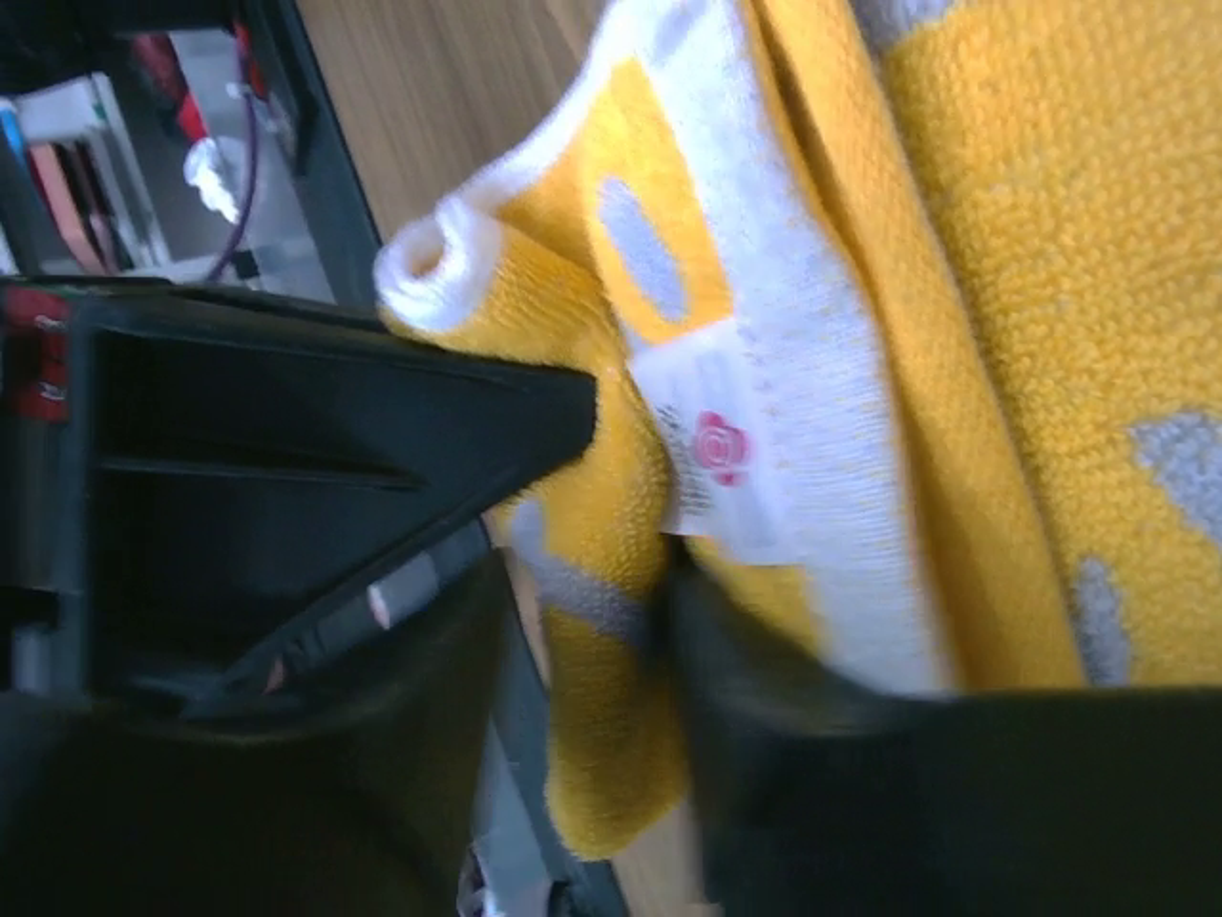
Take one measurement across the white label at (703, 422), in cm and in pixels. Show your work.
Physical size ≈ 3.2 cm
Opposite edges: (686, 335), (731, 556)
Size in pixels = √((731 − 686)² + (556 − 335)²) = 226 px
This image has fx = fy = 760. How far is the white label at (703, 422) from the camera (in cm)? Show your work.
Distance = focal length × physical size / size in pixels = 760 × 3.2 / 226 = 10.8 cm
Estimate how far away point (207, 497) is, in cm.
12.9
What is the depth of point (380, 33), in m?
0.224
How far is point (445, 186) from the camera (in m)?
0.218
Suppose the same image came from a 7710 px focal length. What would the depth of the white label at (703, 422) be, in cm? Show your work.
Distance = focal length × physical size / size in pixels = 7710 × 3.2 / 226 = 109.2 cm
